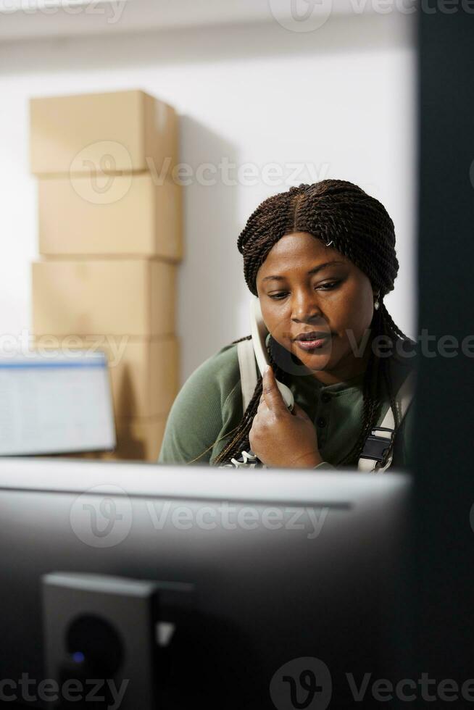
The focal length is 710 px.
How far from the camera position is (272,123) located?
288 centimetres

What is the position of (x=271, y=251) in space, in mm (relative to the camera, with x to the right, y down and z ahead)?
(54, -165, 1125)

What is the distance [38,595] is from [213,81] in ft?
9.02

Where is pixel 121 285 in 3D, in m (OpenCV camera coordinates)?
(-0.45, -0.27, 2.80)

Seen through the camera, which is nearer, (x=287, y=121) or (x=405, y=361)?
(x=405, y=361)

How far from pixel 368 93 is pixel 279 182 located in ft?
1.60

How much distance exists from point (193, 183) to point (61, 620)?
2.69 m

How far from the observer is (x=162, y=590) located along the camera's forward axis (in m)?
0.47

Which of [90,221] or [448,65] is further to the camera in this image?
[90,221]

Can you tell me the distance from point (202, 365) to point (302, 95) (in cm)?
196

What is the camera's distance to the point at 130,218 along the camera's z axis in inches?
109

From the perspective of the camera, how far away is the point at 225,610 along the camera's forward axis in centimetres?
47

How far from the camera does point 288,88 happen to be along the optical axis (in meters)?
2.85

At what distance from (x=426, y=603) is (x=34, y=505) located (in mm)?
290

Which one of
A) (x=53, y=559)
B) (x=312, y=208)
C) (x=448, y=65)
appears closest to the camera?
(x=448, y=65)

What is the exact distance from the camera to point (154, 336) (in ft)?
9.32

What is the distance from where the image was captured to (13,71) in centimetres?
311

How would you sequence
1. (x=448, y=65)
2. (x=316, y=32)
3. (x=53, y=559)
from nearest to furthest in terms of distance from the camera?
(x=448, y=65) → (x=53, y=559) → (x=316, y=32)

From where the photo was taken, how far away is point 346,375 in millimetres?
1148

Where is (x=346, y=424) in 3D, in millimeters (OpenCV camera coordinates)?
(170, 108, 1105)

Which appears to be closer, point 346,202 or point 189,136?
point 346,202

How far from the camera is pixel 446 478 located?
331 mm

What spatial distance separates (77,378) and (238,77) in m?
1.37
